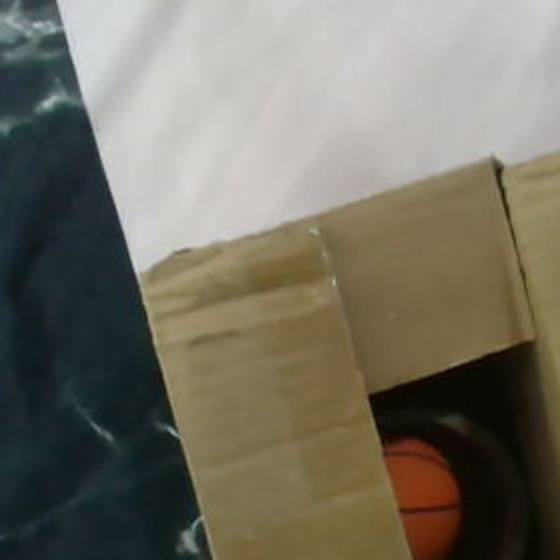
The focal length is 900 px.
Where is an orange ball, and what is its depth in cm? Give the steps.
Pixel: (420, 472)
Endpoints: (411, 440), (445, 556)
Apparent size = √((445 − 411)² + (556 − 440)²) = 121 px
Actual size ≈ 4.7 cm
Depth = focal length × actual size / apparent size = 900 × 4.7 / 121 = 35.0 cm
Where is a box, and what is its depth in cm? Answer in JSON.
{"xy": [548, 269], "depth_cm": 26.9}
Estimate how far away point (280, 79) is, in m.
0.41
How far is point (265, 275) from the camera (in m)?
0.26
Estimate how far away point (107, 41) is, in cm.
40.1
